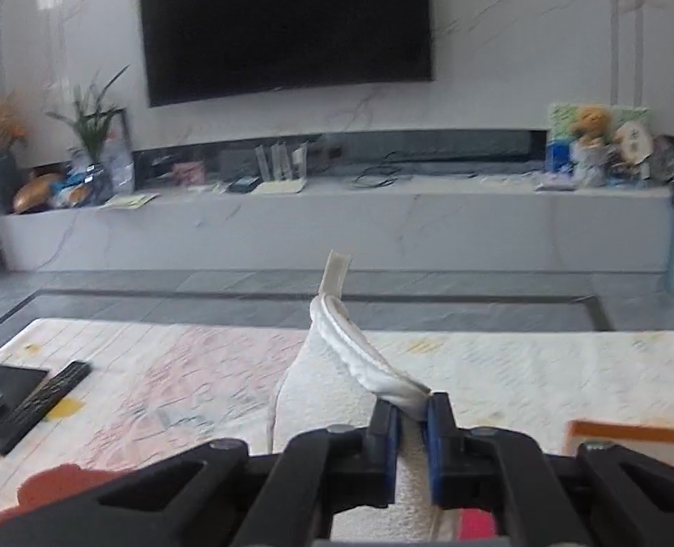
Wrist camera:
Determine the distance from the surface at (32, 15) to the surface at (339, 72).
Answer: 1.779m
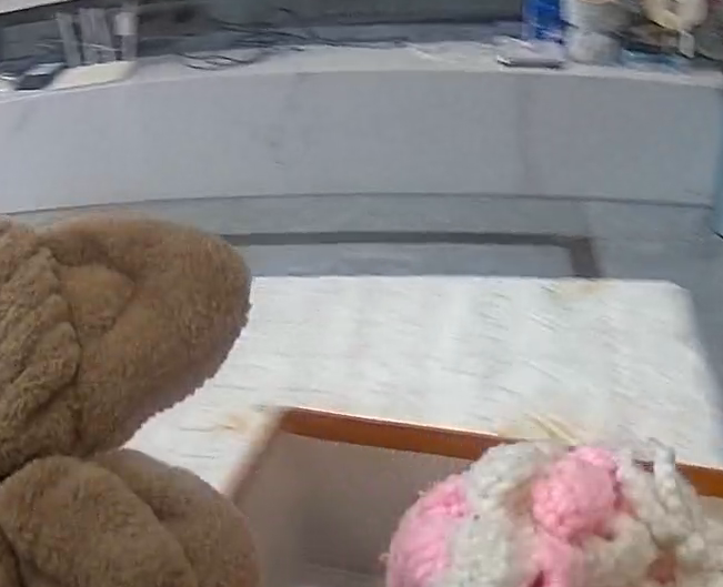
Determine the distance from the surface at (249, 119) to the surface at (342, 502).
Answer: 1.636m
